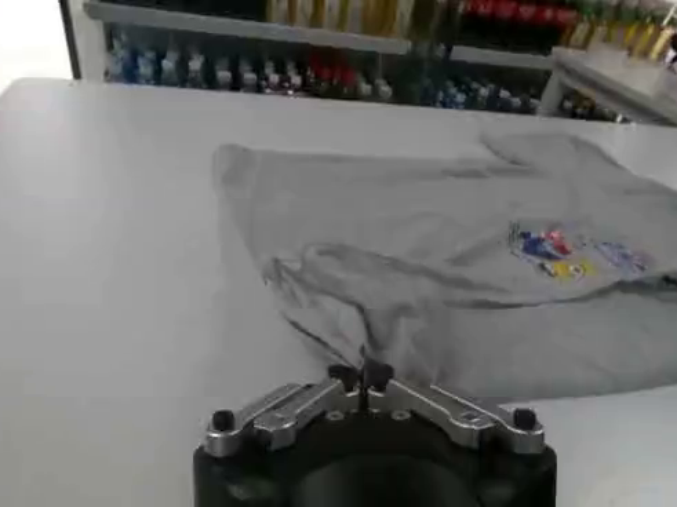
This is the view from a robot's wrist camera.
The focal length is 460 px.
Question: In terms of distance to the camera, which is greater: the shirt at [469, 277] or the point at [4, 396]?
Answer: The shirt at [469, 277]

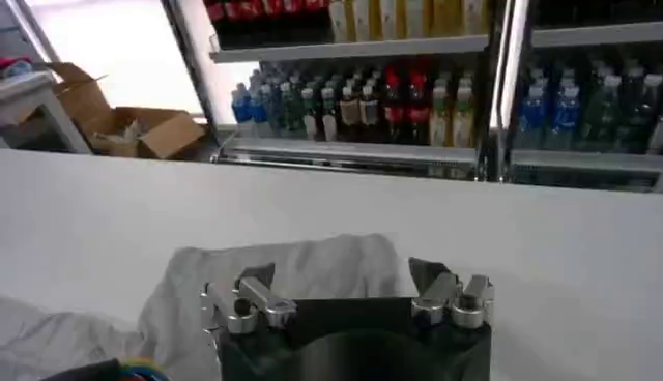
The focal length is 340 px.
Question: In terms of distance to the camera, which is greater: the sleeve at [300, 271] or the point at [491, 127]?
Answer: The point at [491, 127]

